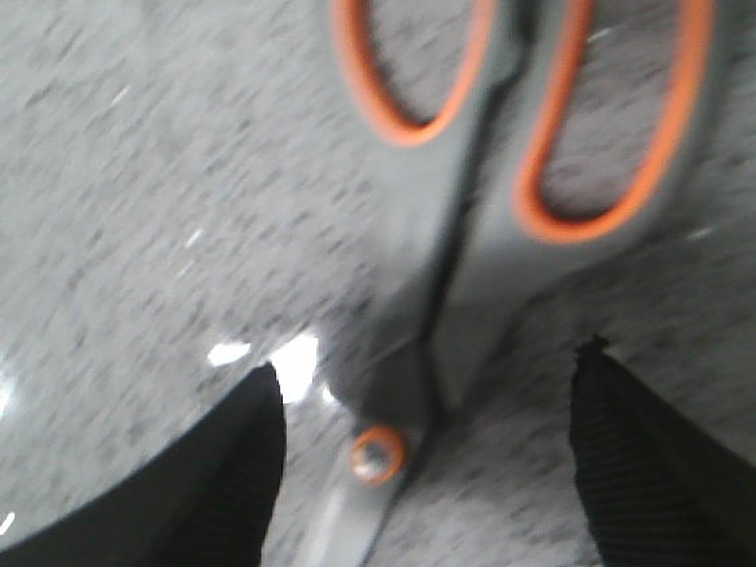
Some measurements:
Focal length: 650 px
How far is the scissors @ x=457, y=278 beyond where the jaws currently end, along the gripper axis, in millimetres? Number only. 27
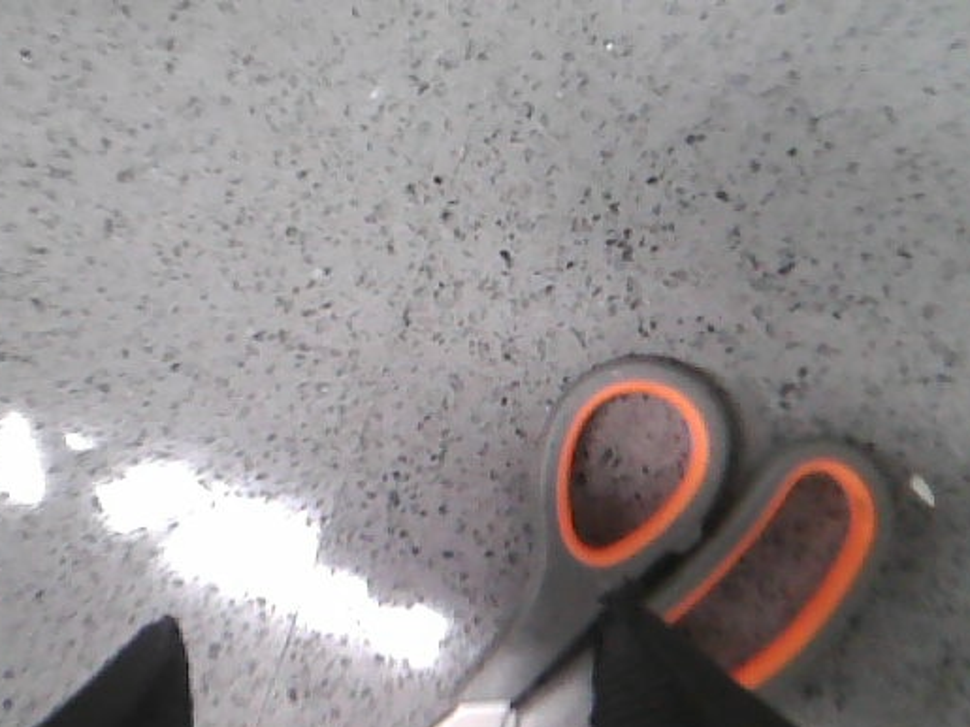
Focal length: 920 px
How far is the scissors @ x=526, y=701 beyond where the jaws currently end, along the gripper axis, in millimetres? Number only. 78
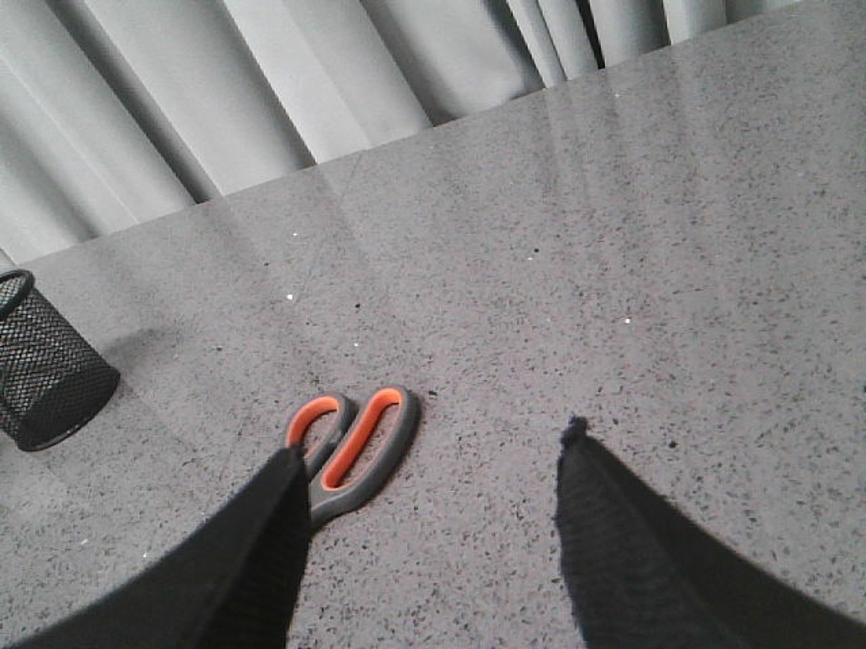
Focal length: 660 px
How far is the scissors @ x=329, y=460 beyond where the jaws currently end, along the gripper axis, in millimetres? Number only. 183
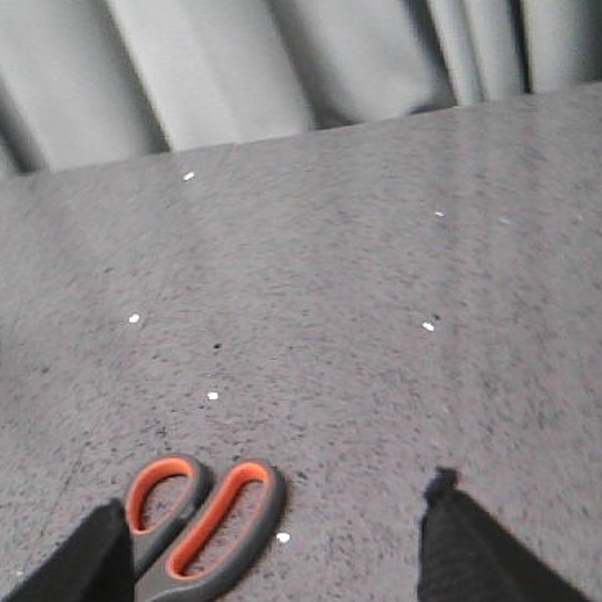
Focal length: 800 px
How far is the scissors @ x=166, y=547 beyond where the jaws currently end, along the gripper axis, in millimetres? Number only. 196
